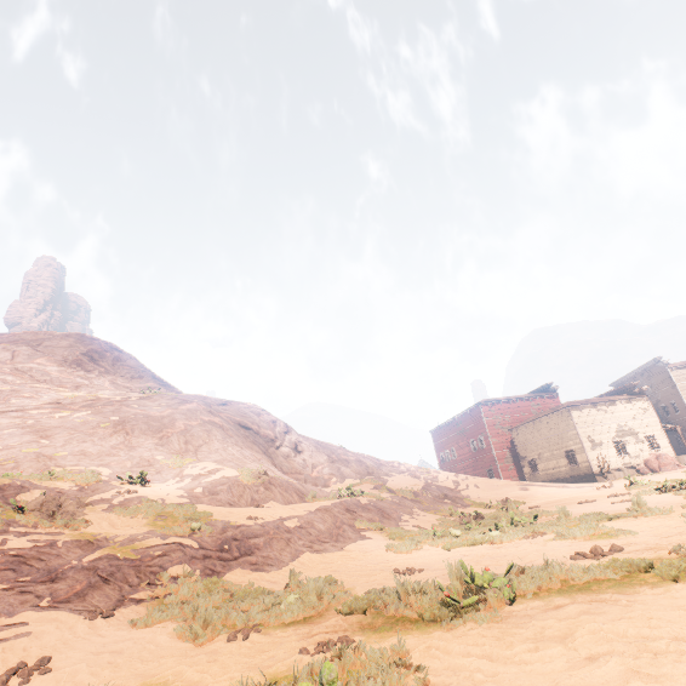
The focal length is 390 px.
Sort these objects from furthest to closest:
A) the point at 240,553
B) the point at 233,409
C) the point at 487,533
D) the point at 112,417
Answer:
the point at 233,409
the point at 112,417
the point at 487,533
the point at 240,553

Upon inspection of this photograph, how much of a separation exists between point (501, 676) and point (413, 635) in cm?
142

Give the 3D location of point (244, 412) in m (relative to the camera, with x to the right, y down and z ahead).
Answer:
(-6.64, 4.79, 26.58)

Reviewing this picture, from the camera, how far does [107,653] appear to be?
500 centimetres

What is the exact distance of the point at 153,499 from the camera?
37.8ft

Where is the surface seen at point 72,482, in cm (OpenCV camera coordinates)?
(-827, 432, 1221)

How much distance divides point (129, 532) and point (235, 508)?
3929mm

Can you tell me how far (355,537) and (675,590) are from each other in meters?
9.31

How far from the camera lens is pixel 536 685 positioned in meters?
2.56

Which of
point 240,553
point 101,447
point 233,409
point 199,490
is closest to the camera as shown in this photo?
point 240,553

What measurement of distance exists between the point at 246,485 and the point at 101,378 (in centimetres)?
2301

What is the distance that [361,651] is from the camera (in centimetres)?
367

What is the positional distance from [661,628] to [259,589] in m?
6.03

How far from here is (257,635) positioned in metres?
4.94

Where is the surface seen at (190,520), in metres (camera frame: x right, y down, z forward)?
(-3.86, 4.55, 10.04)

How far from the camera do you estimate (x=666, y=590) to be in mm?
3814

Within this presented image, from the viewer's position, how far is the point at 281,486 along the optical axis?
1544cm

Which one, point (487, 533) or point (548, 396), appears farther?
point (548, 396)

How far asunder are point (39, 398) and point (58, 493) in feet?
42.4

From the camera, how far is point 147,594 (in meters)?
7.02

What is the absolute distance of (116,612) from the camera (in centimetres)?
639

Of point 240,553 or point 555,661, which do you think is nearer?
point 555,661

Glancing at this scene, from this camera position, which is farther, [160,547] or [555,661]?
[160,547]
